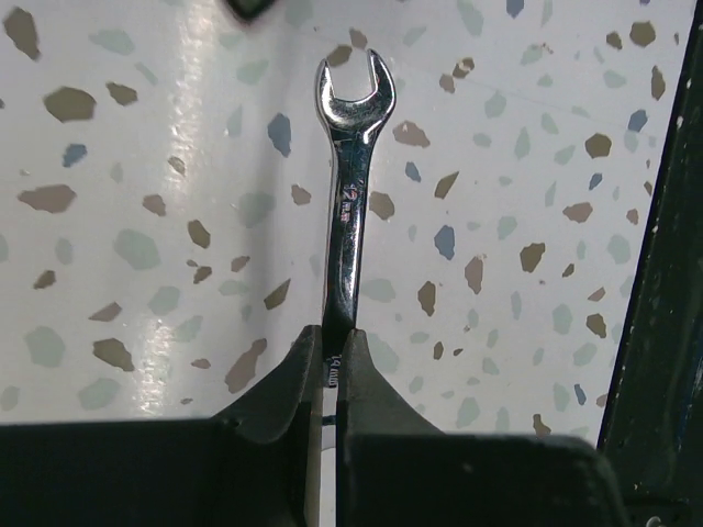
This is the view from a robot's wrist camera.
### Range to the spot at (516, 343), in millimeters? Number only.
255

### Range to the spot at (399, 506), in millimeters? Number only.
30

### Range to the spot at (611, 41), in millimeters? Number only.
246

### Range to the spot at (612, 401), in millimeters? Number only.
281

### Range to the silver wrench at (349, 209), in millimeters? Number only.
138

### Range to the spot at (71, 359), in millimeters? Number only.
192

